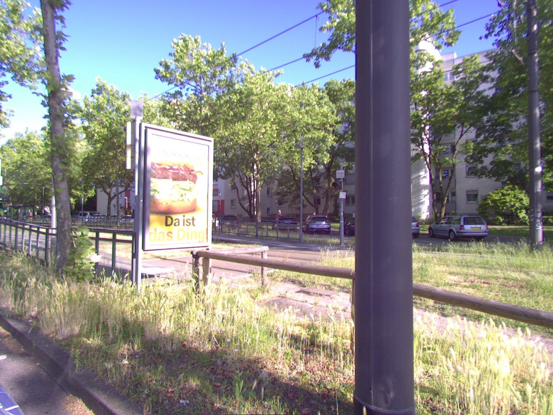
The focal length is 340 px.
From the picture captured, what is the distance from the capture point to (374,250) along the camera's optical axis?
39.1 ft

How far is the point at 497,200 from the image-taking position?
33.6 metres

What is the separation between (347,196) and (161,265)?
40.0 m

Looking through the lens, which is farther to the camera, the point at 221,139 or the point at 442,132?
the point at 442,132

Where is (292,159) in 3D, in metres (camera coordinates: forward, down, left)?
(34.03, -4.55, -1.56)

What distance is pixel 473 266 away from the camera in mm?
9401

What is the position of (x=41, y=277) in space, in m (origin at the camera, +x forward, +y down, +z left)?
(6.85, 1.39, 4.85)

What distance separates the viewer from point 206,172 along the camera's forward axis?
6140 mm

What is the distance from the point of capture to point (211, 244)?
20.2 feet

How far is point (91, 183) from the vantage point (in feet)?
180

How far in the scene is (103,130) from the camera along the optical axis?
28.2 meters

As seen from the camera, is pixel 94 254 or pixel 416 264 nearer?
pixel 94 254

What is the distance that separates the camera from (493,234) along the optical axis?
2383cm

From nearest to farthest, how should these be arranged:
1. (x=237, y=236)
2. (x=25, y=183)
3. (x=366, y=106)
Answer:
(x=366, y=106)
(x=237, y=236)
(x=25, y=183)

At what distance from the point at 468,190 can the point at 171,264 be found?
1515 inches

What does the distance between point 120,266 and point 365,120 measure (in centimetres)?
836

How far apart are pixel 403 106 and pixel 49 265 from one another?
7.50 meters

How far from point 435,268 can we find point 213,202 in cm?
580

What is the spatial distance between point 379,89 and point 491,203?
37.3m

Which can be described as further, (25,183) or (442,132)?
(25,183)

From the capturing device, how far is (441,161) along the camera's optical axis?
33702 mm

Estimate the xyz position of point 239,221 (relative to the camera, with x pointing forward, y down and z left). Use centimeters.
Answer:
(1924, 74, 209)

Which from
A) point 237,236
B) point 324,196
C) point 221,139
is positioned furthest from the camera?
point 324,196
